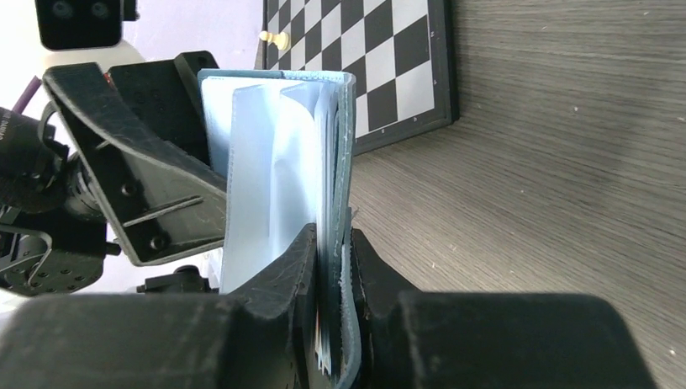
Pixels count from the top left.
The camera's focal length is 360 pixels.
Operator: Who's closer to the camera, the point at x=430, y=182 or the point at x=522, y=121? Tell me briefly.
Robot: Going with the point at x=522, y=121.
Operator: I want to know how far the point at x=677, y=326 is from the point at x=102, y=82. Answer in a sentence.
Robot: I get 28.0 centimeters.
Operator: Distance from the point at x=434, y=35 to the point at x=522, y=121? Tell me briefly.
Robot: approx 8.7 centimeters
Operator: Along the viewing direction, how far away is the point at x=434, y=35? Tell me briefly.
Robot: Approximately 25.3 centimeters.
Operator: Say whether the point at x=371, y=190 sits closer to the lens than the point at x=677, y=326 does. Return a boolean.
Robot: False
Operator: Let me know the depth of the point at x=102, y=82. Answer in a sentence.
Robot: I'd estimate 16.6 centimeters.
